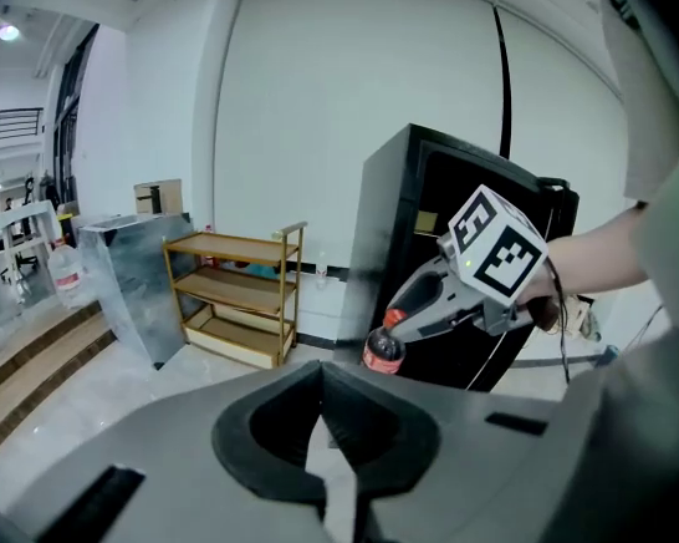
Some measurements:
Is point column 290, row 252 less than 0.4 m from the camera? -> no
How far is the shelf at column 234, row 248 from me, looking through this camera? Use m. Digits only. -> 0.798
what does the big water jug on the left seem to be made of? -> clear plastic
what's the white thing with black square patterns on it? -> it's a cube with printed tracking markers, attached to a hand-held gripper.
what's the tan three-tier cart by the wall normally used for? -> holding or moving things around
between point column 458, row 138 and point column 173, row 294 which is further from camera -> point column 173, row 294
